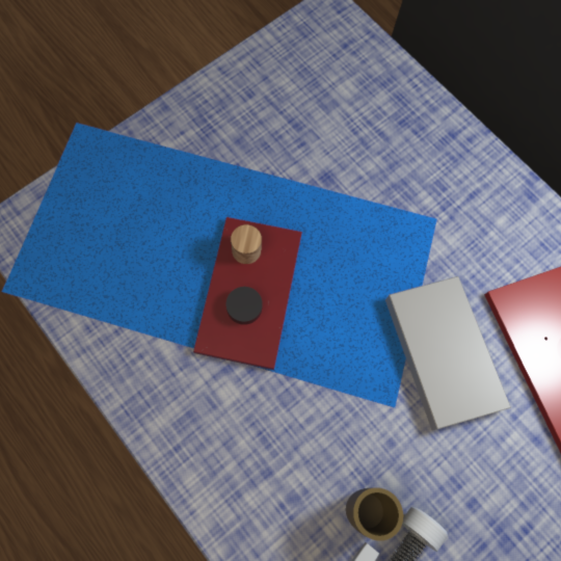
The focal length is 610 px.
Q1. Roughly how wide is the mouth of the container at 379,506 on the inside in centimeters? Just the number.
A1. 3.4

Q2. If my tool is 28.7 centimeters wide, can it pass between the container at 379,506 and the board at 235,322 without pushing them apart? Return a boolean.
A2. False

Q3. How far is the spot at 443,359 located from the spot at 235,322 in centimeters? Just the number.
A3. 20.3

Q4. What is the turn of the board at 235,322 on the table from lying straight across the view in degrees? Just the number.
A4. 79

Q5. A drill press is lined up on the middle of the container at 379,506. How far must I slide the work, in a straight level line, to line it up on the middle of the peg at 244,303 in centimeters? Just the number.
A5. 22.1

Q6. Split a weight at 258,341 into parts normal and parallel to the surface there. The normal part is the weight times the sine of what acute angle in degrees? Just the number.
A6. 90

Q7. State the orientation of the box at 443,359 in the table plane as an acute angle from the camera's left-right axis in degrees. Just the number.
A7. 74

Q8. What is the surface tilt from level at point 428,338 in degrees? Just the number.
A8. 0

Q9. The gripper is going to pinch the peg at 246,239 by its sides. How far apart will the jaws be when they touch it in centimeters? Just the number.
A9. 3.0

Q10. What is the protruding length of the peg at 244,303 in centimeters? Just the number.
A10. 1.3

